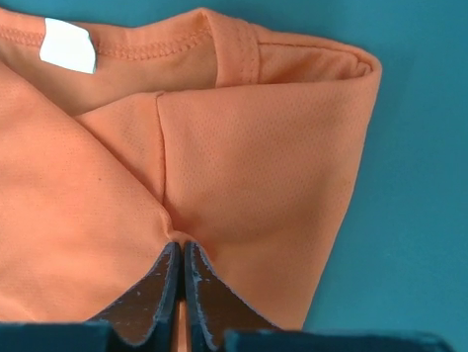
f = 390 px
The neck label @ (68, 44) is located 9.4 cm from the end effector's fingertips.
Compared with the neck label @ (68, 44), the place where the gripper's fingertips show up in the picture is lower.
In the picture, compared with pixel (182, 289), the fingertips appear higher.
